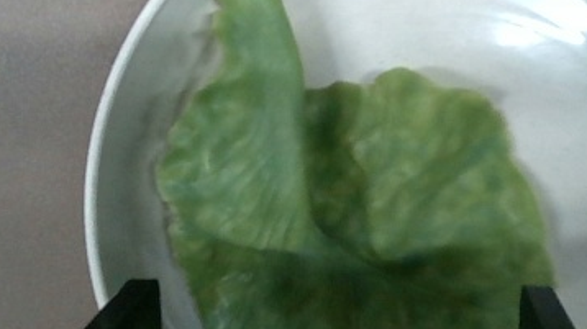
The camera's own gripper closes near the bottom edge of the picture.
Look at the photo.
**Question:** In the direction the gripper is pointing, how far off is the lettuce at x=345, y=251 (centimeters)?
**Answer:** 0.7 centimeters ahead.

